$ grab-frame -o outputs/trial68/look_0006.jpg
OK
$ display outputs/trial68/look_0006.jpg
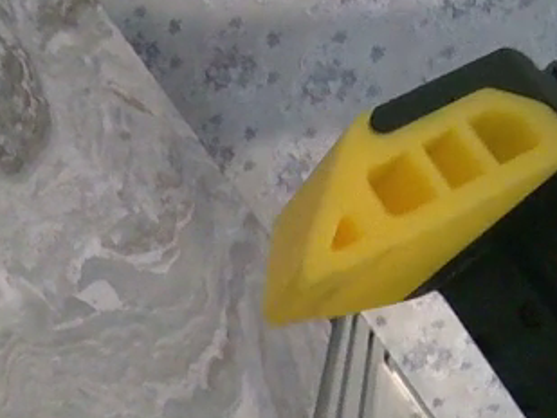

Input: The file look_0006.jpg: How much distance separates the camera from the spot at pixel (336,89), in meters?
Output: 0.633
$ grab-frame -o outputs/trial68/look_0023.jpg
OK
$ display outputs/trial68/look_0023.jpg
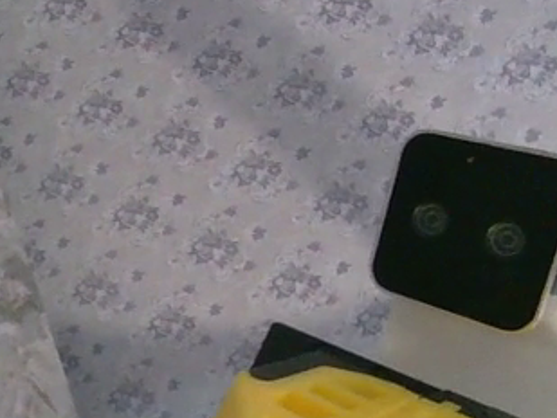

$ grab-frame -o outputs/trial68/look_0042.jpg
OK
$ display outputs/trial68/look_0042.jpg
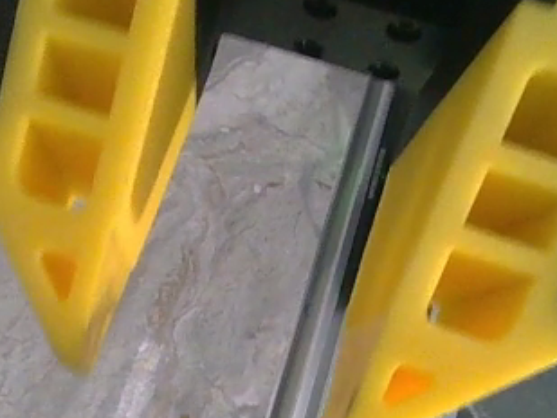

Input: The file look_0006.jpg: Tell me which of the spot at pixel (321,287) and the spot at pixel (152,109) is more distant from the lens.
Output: spot at pixel (152,109)
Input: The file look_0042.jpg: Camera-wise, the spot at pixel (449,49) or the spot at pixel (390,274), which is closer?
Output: spot at pixel (390,274)
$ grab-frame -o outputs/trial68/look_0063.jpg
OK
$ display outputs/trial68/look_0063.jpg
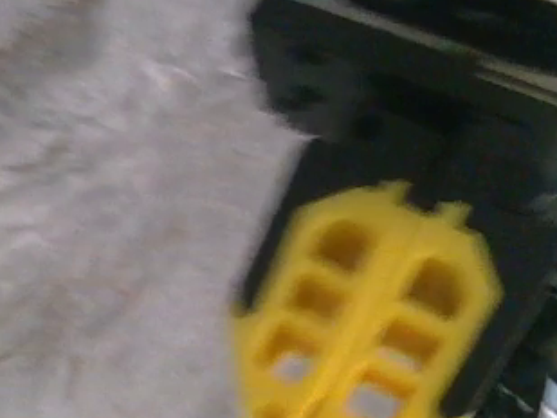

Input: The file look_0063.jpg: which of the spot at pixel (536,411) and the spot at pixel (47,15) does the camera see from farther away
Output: spot at pixel (536,411)
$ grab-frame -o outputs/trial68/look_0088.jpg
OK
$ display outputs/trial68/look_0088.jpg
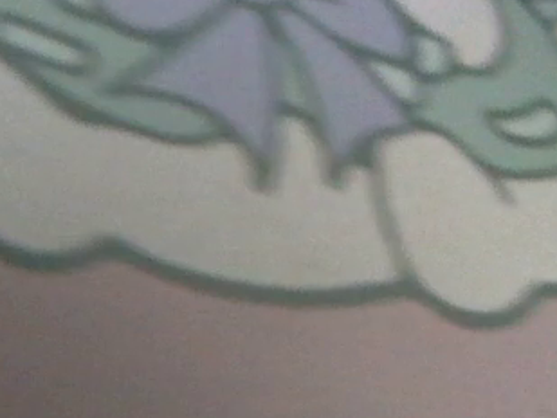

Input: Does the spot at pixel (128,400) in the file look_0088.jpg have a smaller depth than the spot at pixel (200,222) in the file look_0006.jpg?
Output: Yes.
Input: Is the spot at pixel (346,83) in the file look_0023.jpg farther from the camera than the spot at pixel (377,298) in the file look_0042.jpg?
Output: Yes.
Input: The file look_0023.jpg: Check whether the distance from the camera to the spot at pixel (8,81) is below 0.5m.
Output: No.
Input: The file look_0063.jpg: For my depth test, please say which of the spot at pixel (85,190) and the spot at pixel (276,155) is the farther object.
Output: spot at pixel (276,155)
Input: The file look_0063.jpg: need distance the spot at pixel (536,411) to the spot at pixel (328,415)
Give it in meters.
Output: 0.414
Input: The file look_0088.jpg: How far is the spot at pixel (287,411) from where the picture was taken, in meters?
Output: 0.042
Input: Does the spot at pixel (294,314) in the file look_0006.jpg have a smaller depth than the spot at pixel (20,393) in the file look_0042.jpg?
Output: Yes.
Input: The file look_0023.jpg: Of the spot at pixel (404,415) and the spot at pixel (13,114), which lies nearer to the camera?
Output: spot at pixel (404,415)
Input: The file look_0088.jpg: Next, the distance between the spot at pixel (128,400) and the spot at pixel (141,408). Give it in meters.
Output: 0.001
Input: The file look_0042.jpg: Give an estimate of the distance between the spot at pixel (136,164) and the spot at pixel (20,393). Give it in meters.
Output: 0.266
